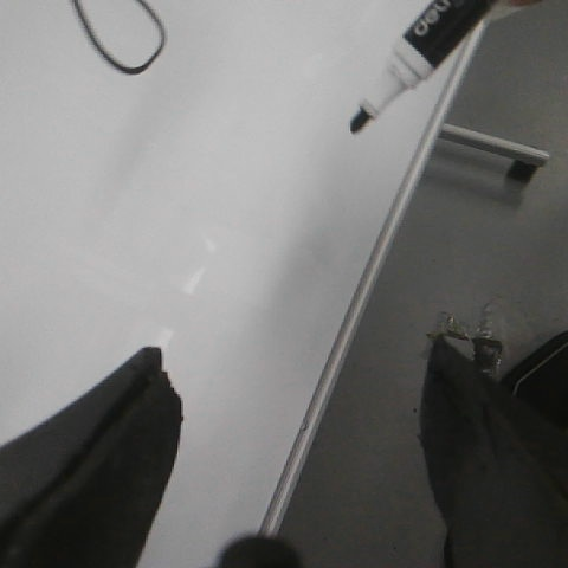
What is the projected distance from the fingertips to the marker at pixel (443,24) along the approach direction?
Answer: It's 9.2 cm.
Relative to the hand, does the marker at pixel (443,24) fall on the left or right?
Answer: Right, as far as I can tell.
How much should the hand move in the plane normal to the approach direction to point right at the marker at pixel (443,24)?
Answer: It's 4.3 cm right and 7.6 cm up.
